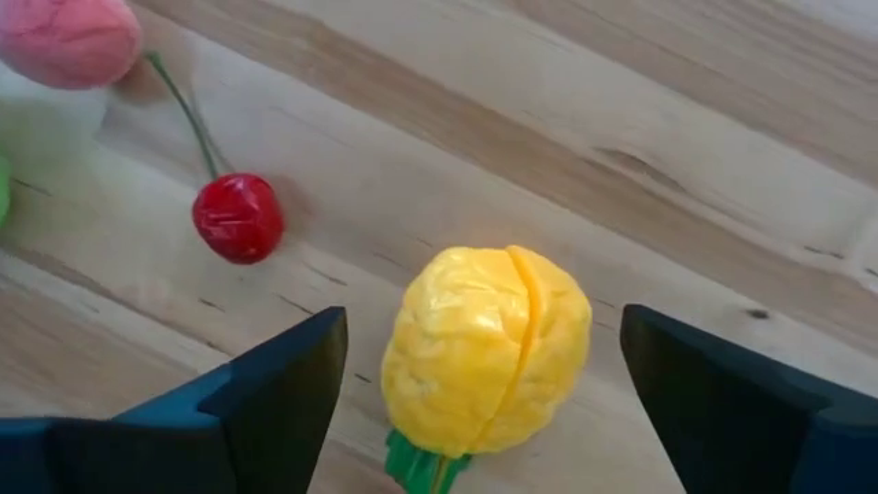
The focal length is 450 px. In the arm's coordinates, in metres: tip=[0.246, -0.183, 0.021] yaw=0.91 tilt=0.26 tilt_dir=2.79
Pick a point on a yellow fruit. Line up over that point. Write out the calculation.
Yellow fruit: at (489, 349)
Where the gripper would land: (489, 325)
Gap right in the picture ~ 0.001 m
Gap up in the picture ~ 0.001 m
Picture right, in the arm's axes = (cos(yaw), sin(yaw)) = (cos(0.91), sin(0.91)) = (0.614, 0.790)
Picture up, in the arm's axes = (-sin(yaw), cos(yaw)) = (-0.790, 0.614)
Move = gap right * picture right + gap up * picture up = 0.001 * (0.614, 0.790) + 0.001 * (-0.790, 0.614) = (0.000, 0.001) m
New position = tip + move = (0.246, -0.183) + (0.000, 0.001) = (0.246, -0.182) m
Distance to move = sqrt(0.000**2 + 0.001**2) = 0.001 m
Lined up to begin with (within 0.02 m)? 0.001 < 0.02, so yes
